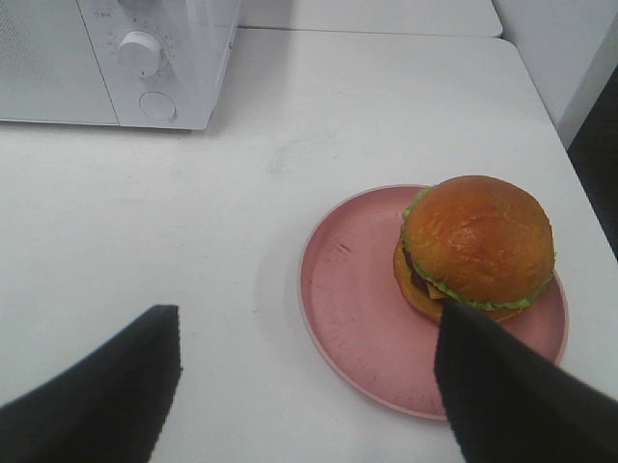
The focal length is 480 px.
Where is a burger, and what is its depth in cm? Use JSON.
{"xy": [475, 245], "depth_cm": 31.9}
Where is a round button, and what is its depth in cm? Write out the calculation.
Position in the image: (157, 105)
Edge pixels: (140, 106), (175, 106)
Span in the image = 175 - 140 = 35 px
Real span ≈ 3.6 cm
Depth = focal length * real span / span in the image = 480 * 3.6 / 35 = 49.4 cm
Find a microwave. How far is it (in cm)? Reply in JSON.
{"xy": [126, 63], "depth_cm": 44.1}
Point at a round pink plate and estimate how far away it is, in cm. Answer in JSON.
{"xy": [377, 341], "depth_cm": 37.5}
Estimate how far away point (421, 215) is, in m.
0.347
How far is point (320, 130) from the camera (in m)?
0.549
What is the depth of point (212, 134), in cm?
54.1
